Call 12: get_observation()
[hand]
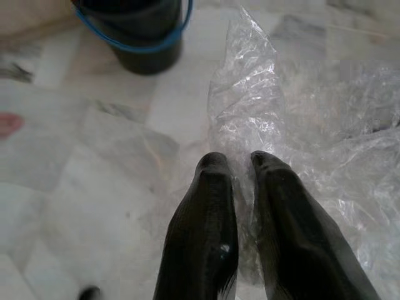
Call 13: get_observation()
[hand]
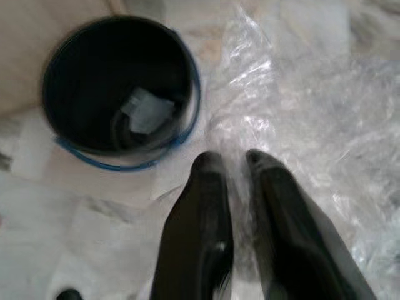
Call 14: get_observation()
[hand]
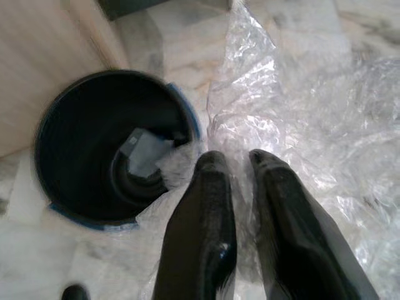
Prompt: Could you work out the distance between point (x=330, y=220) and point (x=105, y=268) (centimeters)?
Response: Roughly 72.0 cm.

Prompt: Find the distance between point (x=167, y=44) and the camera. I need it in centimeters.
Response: Roughly 84.9 cm.

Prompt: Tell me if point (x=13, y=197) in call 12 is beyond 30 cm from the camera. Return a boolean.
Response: True

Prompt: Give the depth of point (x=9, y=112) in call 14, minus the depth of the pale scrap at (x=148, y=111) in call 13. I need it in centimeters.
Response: -24.5 cm.

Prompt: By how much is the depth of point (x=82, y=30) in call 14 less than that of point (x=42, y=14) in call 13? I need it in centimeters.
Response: 7.1 cm.

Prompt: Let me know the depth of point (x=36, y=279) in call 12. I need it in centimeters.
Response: Roughly 68.1 cm.

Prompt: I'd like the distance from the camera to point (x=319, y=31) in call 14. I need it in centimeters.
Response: Roughly 85.7 cm.

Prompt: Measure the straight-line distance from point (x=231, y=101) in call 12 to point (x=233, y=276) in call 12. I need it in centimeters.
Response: Roughly 8.1 cm.

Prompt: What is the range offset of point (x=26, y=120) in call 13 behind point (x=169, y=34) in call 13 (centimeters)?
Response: Roughly 31.1 cm.

